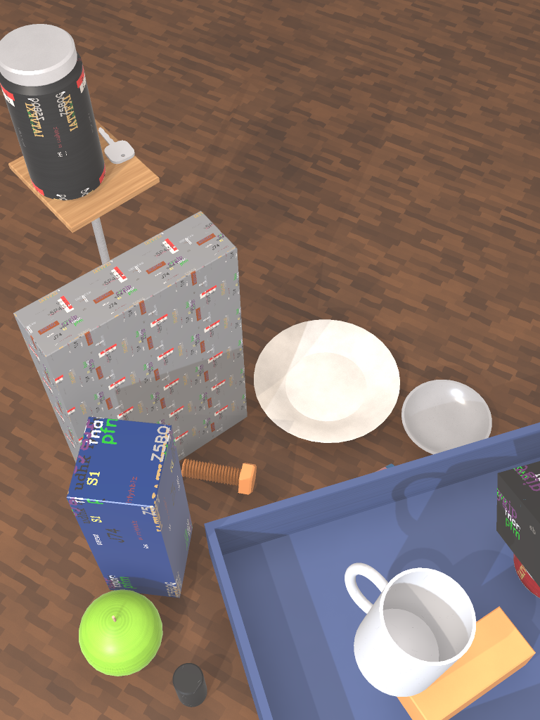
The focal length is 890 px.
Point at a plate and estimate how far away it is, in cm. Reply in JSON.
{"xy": [326, 381], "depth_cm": 102.2}
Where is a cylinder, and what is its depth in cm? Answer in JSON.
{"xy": [190, 685], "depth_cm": 79.2}
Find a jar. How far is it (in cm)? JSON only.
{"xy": [51, 111], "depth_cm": 72.9}
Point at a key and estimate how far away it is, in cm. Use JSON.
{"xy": [117, 149], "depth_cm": 85.3}
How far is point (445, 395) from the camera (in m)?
1.005
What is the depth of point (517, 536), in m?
0.836
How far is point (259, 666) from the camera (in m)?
0.846
